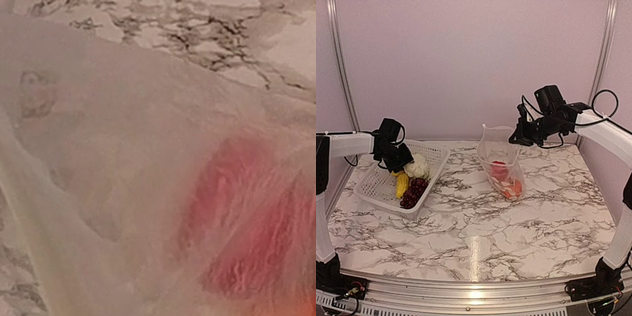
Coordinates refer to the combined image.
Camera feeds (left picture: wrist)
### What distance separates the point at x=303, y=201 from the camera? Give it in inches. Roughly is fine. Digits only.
11

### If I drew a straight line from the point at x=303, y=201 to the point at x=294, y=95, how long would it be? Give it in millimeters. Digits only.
85

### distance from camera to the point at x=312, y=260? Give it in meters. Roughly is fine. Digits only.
0.28

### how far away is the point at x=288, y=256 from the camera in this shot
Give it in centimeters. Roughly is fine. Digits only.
26

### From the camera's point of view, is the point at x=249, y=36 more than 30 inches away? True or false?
false

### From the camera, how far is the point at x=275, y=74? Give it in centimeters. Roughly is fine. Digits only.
33

